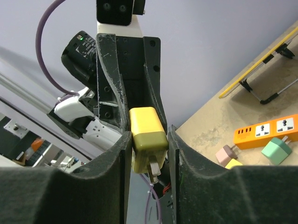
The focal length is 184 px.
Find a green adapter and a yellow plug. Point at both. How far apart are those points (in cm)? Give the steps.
Green adapter: at (277, 151), depth ~ 37.8 cm
Yellow plug: at (148, 145), depth ~ 13.1 cm
Difference in the image plane ~ 27.0 cm
Depth difference = 37.8 - 13.1 = 24.7 cm
Straight-line distance = sqrt(difference in the image plane**2 + depth difference**2) = sqrt(27.0**2 + 24.7**2) = 36.6 cm
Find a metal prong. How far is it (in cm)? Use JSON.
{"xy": [153, 170], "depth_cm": 13.8}
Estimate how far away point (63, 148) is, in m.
1.109
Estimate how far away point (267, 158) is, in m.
0.421
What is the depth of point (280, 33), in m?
0.700
